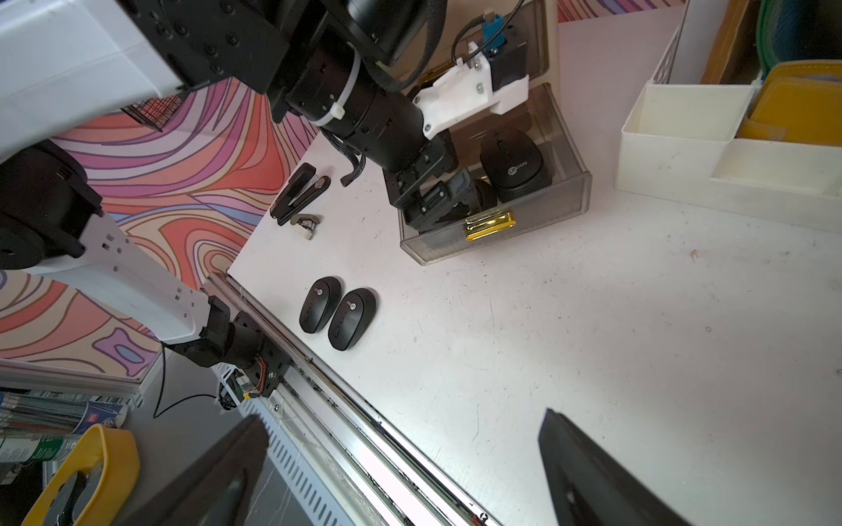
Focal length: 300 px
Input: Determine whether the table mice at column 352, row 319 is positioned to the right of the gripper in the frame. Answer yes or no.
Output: no
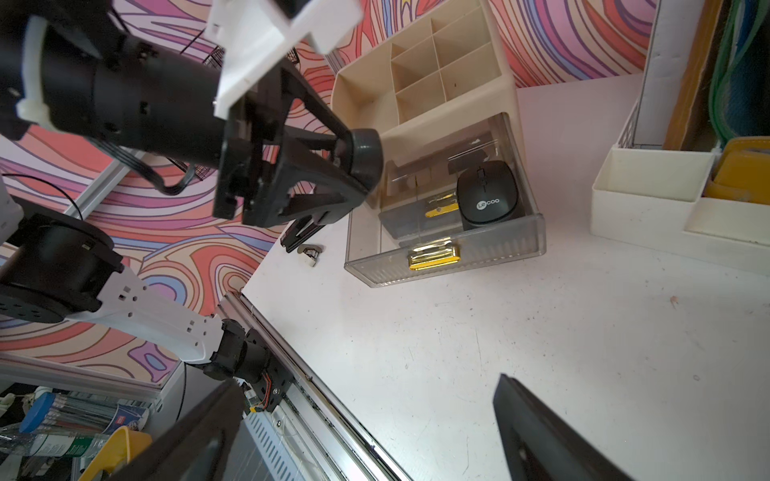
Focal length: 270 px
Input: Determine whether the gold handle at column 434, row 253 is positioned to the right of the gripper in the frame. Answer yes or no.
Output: yes
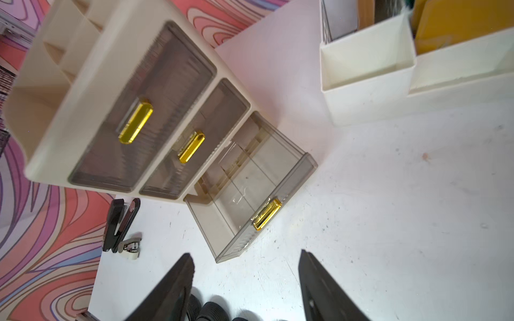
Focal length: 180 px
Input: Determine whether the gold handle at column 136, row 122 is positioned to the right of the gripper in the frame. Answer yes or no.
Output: no
